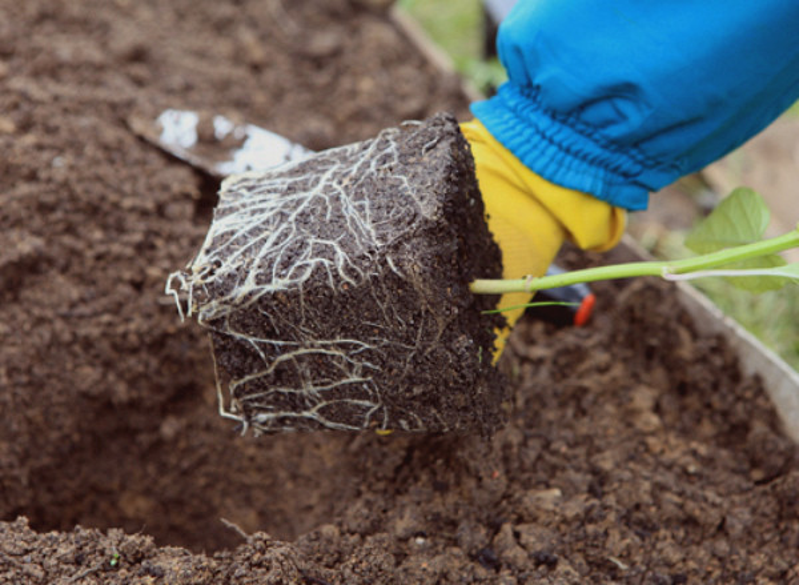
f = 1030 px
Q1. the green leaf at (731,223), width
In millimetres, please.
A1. 35 millimetres

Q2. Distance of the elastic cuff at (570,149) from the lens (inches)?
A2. 15.4 inches

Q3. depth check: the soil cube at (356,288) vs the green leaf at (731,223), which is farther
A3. the green leaf

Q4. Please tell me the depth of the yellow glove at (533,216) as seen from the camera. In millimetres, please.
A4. 402 millimetres

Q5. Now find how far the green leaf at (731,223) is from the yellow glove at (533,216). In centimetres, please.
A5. 7.9 centimetres

